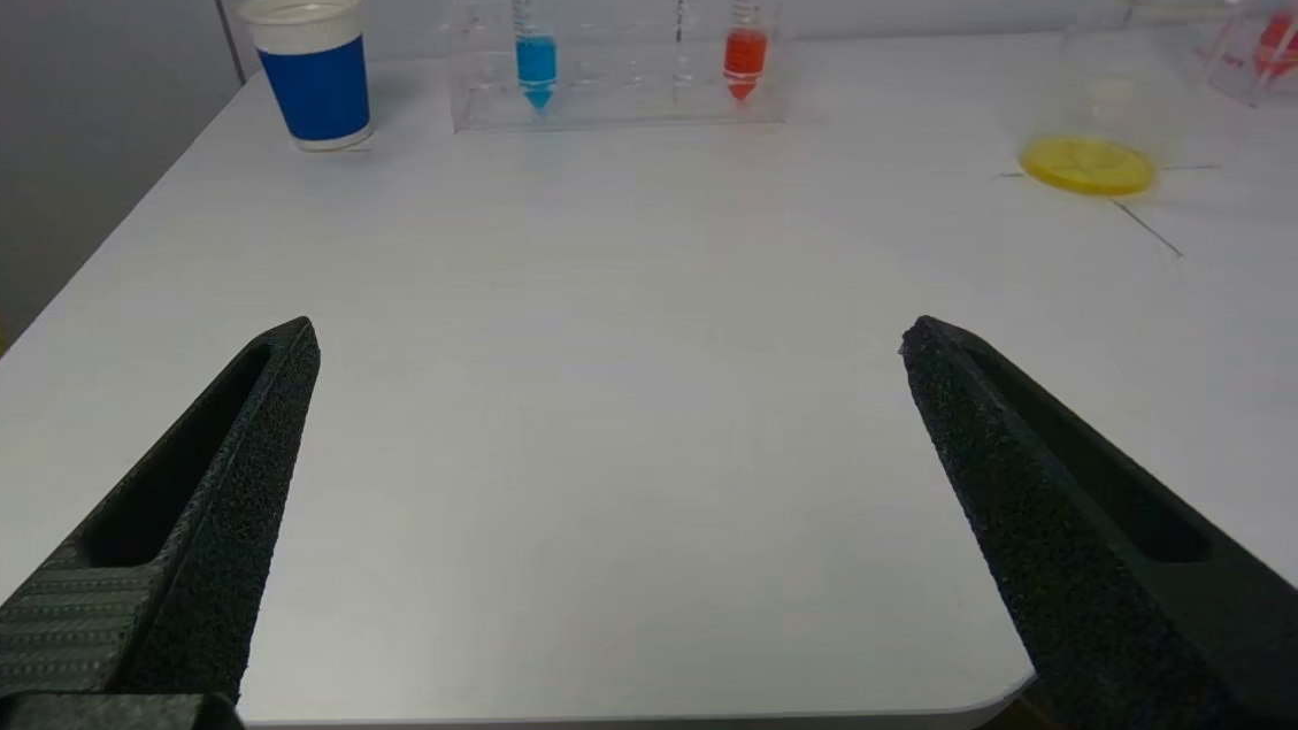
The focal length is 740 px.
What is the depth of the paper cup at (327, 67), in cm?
48.6
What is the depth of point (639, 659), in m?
0.233
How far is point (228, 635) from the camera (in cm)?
8.5
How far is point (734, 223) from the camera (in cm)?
42.7
